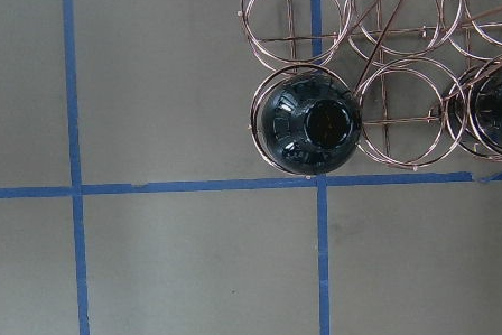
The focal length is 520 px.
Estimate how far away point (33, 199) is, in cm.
51.6
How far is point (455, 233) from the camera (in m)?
0.53
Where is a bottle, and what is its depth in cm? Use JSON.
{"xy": [310, 120], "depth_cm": 26.5}
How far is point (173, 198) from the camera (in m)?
0.52
